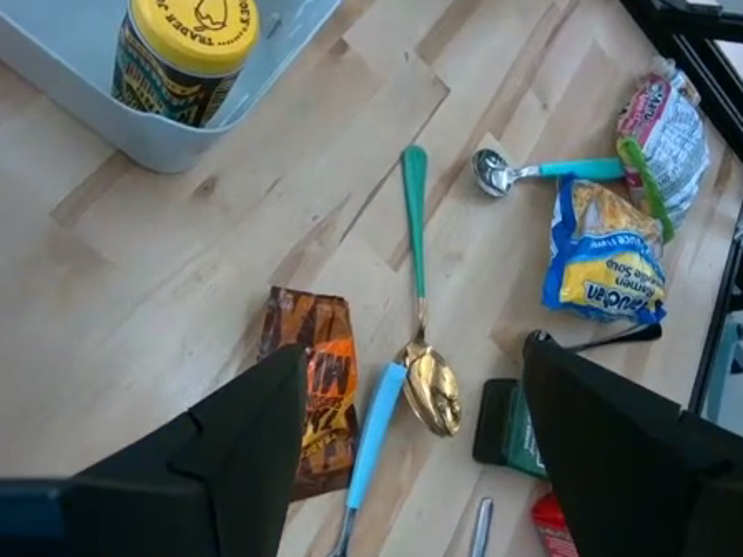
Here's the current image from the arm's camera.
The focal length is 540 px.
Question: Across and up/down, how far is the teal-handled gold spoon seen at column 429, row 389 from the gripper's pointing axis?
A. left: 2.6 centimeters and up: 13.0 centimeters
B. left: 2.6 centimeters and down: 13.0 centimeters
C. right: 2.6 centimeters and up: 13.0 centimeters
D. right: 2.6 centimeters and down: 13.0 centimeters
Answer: D

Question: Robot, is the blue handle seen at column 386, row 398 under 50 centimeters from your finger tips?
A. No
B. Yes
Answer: B

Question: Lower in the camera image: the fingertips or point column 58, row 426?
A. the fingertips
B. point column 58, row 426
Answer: B

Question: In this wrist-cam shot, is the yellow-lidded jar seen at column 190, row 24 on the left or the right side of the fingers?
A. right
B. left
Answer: B

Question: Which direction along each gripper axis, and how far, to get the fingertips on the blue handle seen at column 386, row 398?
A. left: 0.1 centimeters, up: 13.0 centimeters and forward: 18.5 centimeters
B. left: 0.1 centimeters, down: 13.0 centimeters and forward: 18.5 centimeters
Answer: B

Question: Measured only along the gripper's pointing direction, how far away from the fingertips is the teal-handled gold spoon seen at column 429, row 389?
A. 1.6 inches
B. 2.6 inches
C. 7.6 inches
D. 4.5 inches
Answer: C

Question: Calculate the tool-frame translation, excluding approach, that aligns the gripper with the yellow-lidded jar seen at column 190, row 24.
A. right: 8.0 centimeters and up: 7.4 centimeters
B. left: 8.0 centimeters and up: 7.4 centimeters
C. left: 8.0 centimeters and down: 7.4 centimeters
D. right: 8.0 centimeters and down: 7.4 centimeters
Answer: B

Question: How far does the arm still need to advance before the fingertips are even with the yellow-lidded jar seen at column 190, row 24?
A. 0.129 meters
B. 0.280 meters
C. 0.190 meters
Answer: A

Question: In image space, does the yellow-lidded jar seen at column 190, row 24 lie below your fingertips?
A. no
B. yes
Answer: A

